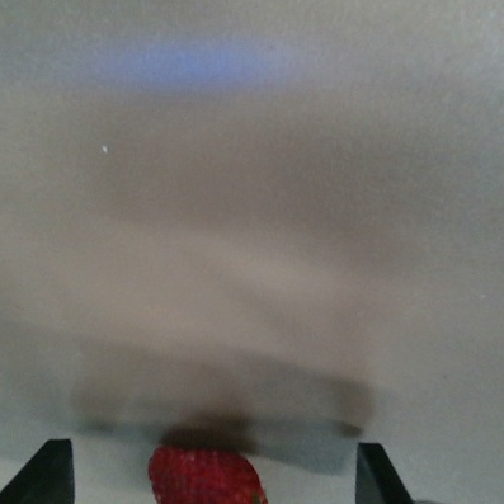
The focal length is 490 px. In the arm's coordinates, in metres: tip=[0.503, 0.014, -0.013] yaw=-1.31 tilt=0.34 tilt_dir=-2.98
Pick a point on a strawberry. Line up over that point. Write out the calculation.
Strawberry: at (211, 497)
Spot straight below the gripper: (219, 452)
Gap right in the image ≈ 0.001 m
Gap up in the image ≈ 0.014 m, after correcting for the viewing angle (in raw pixels, the point is below the landing spot)
Image right, in the arm's axes = (cos(yaw), sin(yaw)) = (cos(-1.31), sin(-1.31)) = (0.258, -0.966)
Image up, in the arm's axes = (-sin(yaw), cos(yaw)) = (0.966, 0.258)
Move = gap right * image right + gap up * image up = 0.001 * (0.258, -0.966) + 0.014 * (0.966, 0.258) = (0.014, 0.003) m
Goal = tip + move = (0.503, 0.014) + (0.014, 0.003) = (0.517, 0.017) m
Length of the move = sqrt(0.014^2 + 0.003^2) = 0.014 m
Lined up to begin with (within 0.02 m)? 0.014 < 0.02, so yes
